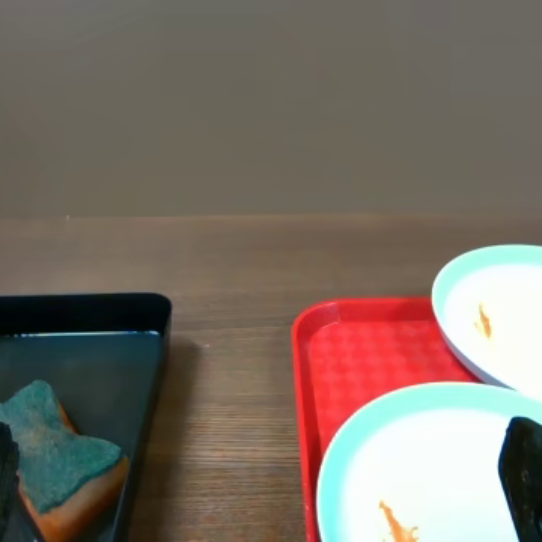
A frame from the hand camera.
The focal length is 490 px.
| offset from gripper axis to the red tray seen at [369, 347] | 0.087 m to the right; 0.147 m down |
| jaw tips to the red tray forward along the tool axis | 0.245 m |
